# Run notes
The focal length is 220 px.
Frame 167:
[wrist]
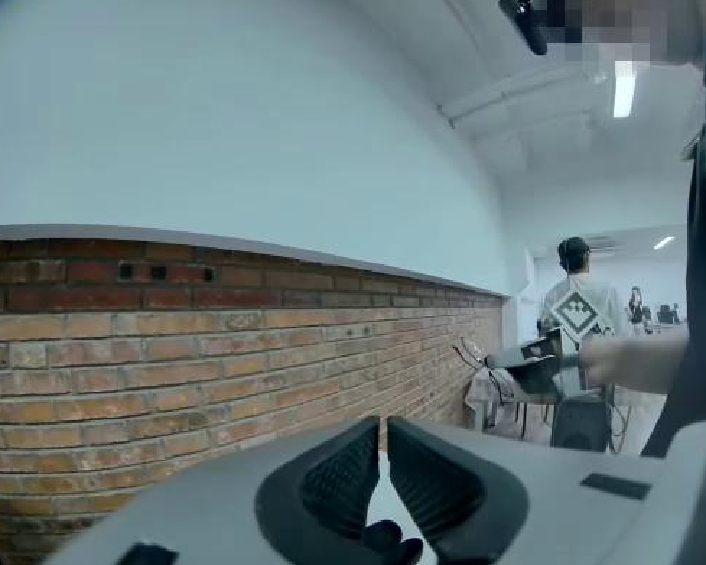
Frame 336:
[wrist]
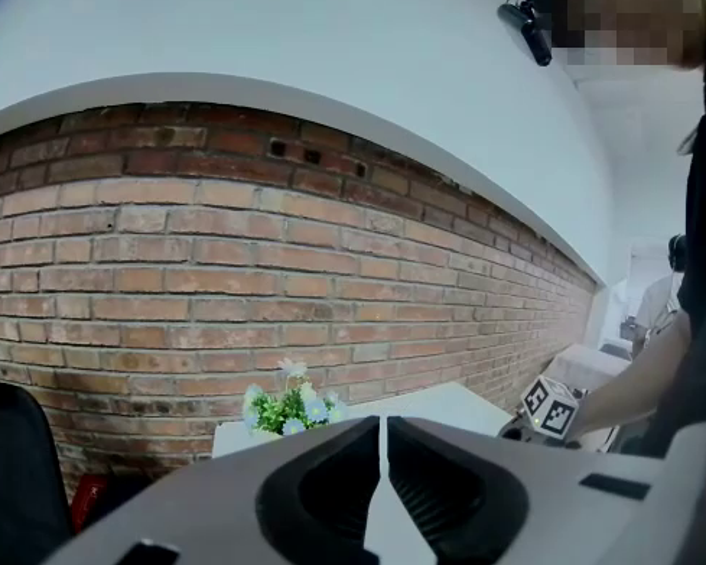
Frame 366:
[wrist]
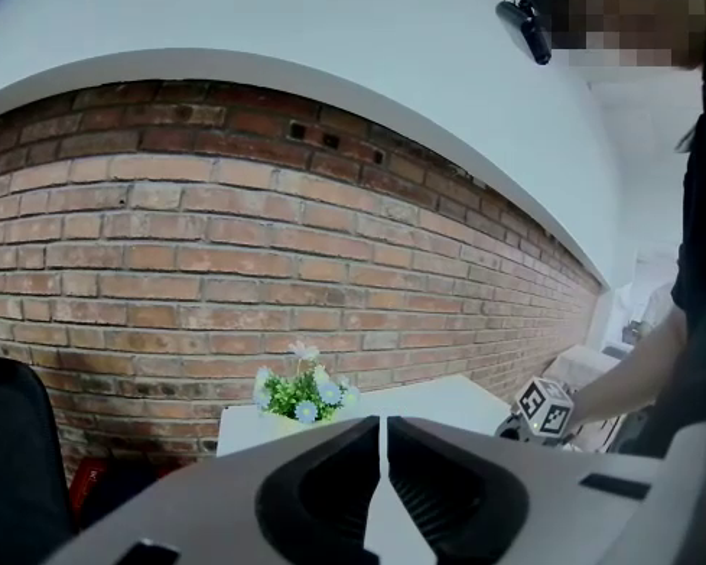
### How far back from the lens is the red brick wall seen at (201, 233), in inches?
16 inches.

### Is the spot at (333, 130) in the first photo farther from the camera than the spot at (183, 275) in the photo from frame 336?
Yes.

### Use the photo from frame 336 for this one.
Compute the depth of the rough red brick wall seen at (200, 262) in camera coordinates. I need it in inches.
16 inches.

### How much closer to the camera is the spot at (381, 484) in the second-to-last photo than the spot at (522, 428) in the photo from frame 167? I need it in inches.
45 inches.

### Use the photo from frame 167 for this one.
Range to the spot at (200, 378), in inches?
17 inches.

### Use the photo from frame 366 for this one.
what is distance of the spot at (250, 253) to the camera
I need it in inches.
17 inches.

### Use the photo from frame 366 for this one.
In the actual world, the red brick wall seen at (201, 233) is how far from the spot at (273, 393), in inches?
13 inches.

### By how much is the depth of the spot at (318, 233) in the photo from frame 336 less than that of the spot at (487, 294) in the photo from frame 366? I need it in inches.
9 inches.

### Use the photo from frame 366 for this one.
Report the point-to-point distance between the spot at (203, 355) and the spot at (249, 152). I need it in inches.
17 inches.

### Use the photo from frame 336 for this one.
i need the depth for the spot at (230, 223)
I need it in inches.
17 inches.

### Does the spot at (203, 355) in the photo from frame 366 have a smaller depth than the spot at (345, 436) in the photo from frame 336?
No.

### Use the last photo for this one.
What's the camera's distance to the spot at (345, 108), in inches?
16 inches.

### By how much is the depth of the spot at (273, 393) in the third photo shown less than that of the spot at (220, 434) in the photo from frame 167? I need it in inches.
4 inches.

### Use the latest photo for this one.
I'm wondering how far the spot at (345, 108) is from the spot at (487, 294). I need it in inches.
29 inches.

